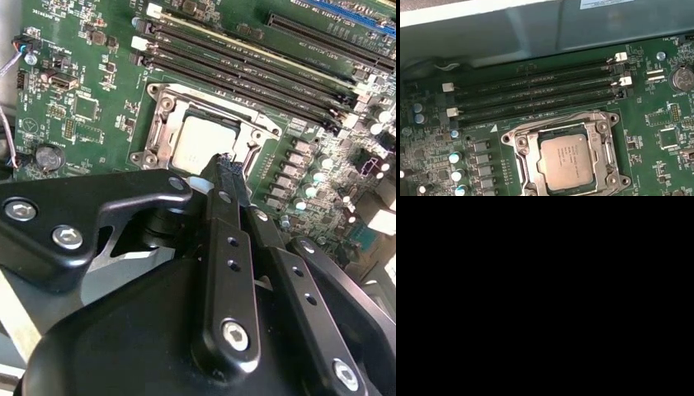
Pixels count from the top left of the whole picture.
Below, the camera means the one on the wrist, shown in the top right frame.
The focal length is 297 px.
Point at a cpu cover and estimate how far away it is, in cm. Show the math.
Position in the image: (521, 167)
Opposite edges: (517, 169), (614, 152)
Apparent size = sqrt((614 - 517)^2 + (169 - 152)^2) = 98 px
Physical size: about 8.3 cm
Distance = focal length * physical size / apparent size = 297 * 8.3 / 98 = 25.2 cm
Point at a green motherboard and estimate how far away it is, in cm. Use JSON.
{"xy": [677, 175], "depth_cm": 25.9}
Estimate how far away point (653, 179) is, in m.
0.26
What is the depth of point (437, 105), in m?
0.25
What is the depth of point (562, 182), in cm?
24.6
